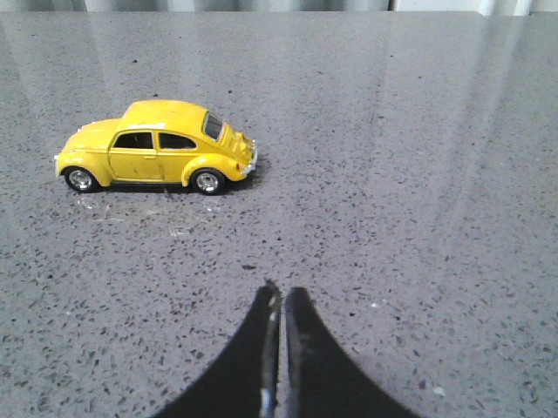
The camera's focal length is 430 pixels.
Subtracting the depth of point (440, 380) from that of point (12, 130) gives 15.3 centimetres.
Subtracting the depth of the whole beetle seen at (157, 157) from that of point (34, 157) gives 4.4 centimetres.
Subtracting the depth of point (468, 357) from that of point (520, 220) gives 6.5 centimetres.
The Euclidean distance from point (34, 157) to the whole beetle seen at (157, 157) measures 10.0 centimetres.
As the crow flies, point (434, 196) to point (520, 220) is 4.3 centimetres.
The camera depth at point (434, 196) is 23.9 centimetres.
